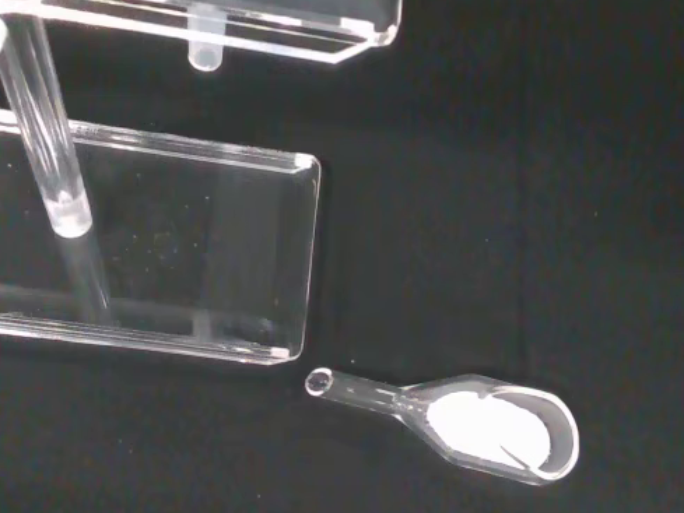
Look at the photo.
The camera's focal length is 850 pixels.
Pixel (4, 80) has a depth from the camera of 25.5 cm.
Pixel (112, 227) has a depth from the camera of 35.7 cm.
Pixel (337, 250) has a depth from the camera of 36.9 cm.
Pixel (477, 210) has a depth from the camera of 38.9 cm.
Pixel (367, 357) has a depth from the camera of 35.0 cm.
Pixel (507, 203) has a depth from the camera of 39.3 cm.
